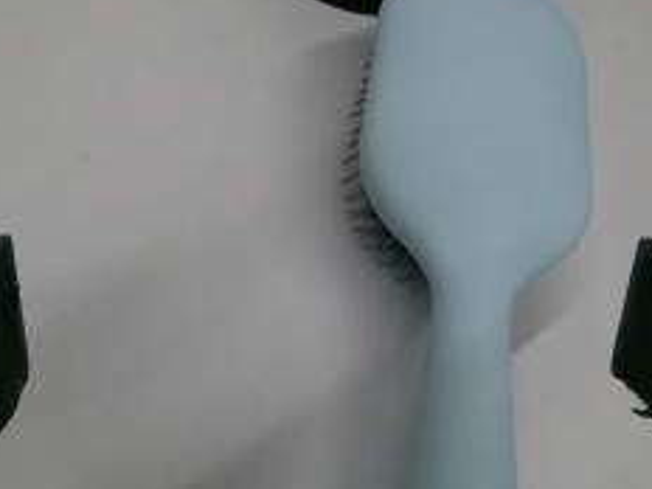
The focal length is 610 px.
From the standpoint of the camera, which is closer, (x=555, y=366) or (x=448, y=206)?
(x=448, y=206)

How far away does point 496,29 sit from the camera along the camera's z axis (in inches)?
7.83

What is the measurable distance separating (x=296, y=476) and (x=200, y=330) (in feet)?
0.152

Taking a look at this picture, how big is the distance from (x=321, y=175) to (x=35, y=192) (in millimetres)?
90

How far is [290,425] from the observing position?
0.160 meters

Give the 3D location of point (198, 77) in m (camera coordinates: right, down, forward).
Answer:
(-0.046, -0.059, 0.216)

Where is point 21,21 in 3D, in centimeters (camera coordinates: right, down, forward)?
(-10.7, -7.9, 20.8)

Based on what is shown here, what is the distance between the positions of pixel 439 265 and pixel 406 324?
29 mm

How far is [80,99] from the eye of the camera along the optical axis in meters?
0.197

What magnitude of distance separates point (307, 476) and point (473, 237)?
7.6 cm

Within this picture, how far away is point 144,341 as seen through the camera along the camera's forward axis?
16.1 cm

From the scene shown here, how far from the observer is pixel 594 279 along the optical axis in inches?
8.41

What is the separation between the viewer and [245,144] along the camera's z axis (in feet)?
0.673

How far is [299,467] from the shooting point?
0.155 metres

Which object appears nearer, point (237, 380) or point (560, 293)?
point (237, 380)

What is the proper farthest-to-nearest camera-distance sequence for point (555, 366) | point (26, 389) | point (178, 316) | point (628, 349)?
1. point (555, 366)
2. point (178, 316)
3. point (26, 389)
4. point (628, 349)

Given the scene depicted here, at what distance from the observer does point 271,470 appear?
0.499 feet

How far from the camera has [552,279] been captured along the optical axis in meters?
0.209

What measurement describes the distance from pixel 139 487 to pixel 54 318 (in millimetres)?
50

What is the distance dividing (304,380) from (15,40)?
152 millimetres

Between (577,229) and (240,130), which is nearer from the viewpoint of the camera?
(577,229)

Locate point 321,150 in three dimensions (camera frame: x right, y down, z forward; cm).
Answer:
(-0.2, -3.2, 21.2)

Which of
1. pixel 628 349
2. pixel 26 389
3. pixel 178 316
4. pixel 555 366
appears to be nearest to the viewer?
pixel 628 349
